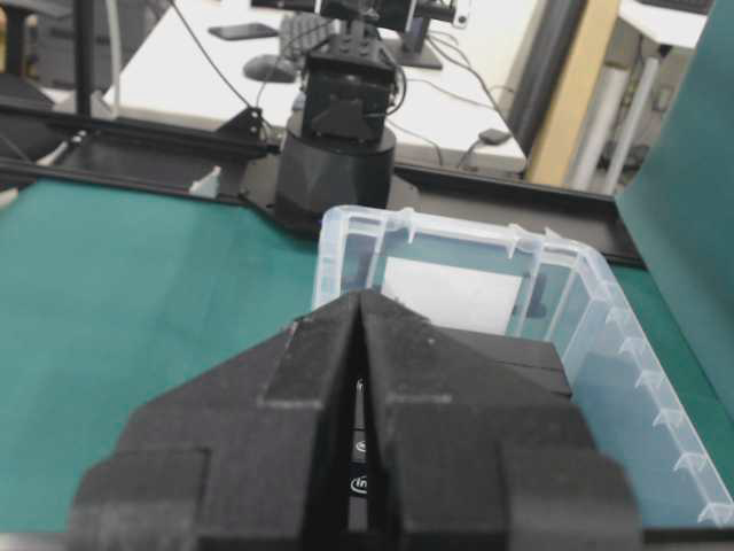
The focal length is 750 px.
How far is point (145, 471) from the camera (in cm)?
7.9
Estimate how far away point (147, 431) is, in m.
0.09
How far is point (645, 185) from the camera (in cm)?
82.9
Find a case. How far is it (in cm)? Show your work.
Pixel: (459, 230)
Edges: (344, 207), (701, 441)
Span in the image = √((701 - 344)² + (441 - 207)²) = 427 px
Actual span ≈ 26.3 cm
Depth = focal length · actual span / span in the image = 750 · 26.3 / 427 = 46.2 cm
